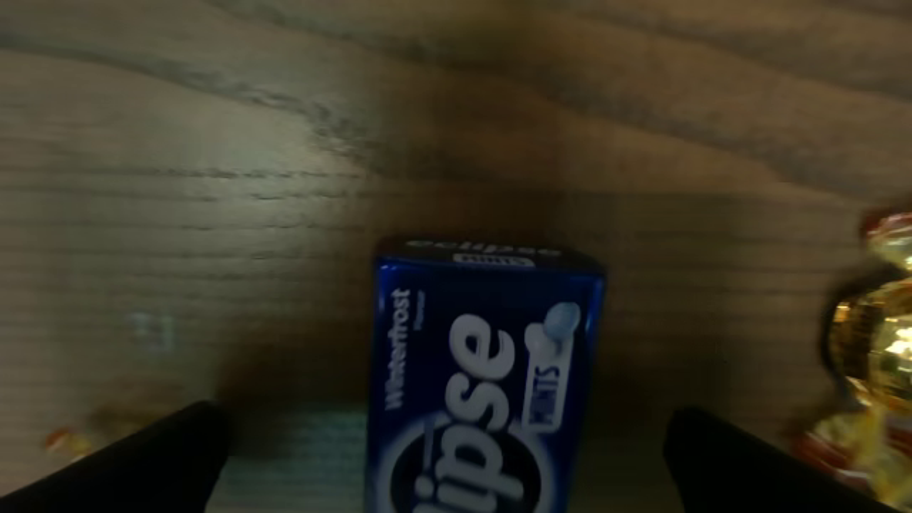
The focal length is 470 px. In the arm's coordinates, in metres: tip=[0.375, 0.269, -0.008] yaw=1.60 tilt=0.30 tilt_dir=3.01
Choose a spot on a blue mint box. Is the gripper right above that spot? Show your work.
Blue mint box: at (485, 376)
Where the gripper would land: (454, 404)
Gap right in the picture ≈ 0.003 m
Gap up in the picture ≈ 0.016 m
Picture right, in the arm's axes = (cos(yaw), sin(yaw)) = (cos(1.60), sin(1.60)) = (-0.029, 1.000)
Picture up, in the arm's axes = (-sin(yaw), cos(yaw)) = (-1.000, -0.029)
Move = gap right × picture right + gap up × picture up = 0.003 × (-0.029, 1.000) + 0.016 × (-1.000, -0.029) = (-0.016, 0.003) m
Target = tip + move = (0.375, 0.269) + (-0.016, 0.003) = (0.359, 0.272) m
Distance to move = √((-0.016)² + 0.003²) = 0.016 m
Lined up (within 0.02 m)? 0.016 < 0.02, so yes
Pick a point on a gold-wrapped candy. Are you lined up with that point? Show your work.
Gold-wrapped candy: at (872, 349)
Where the gripper would land: (454, 404)
Gap right in the picture ≈ 0.084 m
Gap up in the picture ≈ 0.015 m
Picture right, in the arm's axes = (cos(yaw), sin(yaw)) = (cos(1.60), sin(1.60)) = (-0.029, 1.000)
Picture up, in the arm's axes = (-sin(yaw), cos(yaw)) = (-1.000, -0.029)
Move = gap right × picture right + gap up × picture up = 0.084 × (-0.029, 1.000) + 0.015 × (-1.000, -0.029) = (-0.017, 0.084) m
Target = tip + move = (0.375, 0.269) + (-0.017, 0.084) = (0.358, 0.353) m
Distance to move = √((-0.017)² + 0.084²) = 0.086 m
Lined up (within 0.02 m)? 0.086 ≥ 0.02, so no
